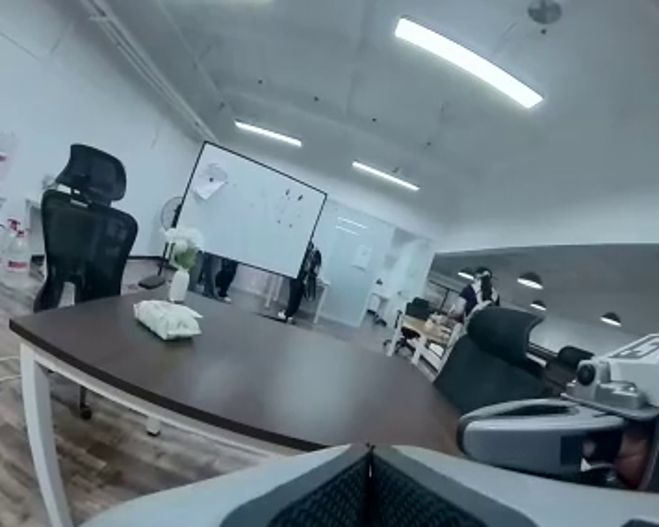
- camera range to the surface at column 208, row 218: 2.38 metres.
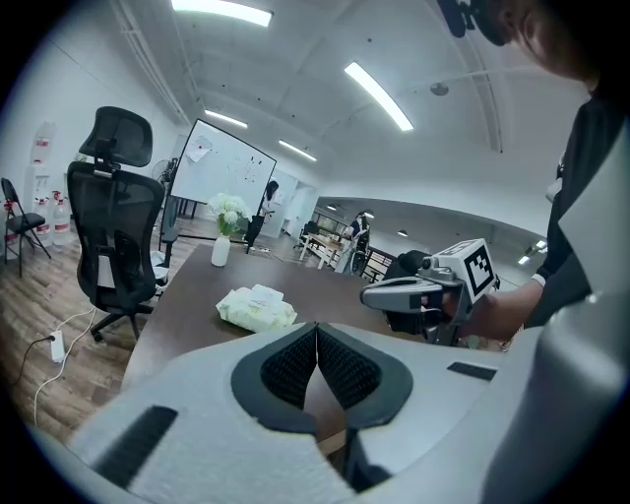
- camera range to the surface at column 257, row 261: 0.75 metres.
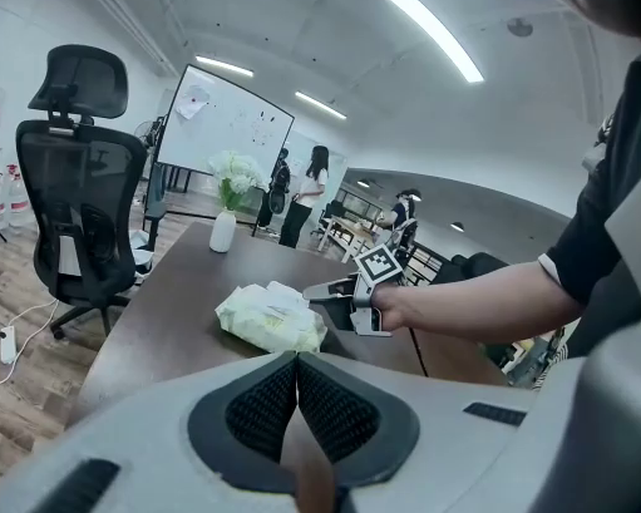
- camera range to the surface at column 331, row 83: 3.45 metres.
